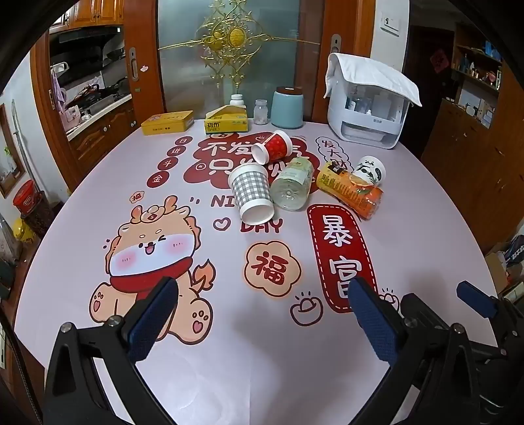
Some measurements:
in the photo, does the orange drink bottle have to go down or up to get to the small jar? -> up
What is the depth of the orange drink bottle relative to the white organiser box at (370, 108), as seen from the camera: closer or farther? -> closer
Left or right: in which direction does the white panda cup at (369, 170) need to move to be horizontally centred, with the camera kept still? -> left
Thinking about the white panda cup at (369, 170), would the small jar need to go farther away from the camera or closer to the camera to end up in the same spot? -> closer
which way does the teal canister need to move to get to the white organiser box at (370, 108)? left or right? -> right
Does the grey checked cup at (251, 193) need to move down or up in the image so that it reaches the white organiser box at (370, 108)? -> up
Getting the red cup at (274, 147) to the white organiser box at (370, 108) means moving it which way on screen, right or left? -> right
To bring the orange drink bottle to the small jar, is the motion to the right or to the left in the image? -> left
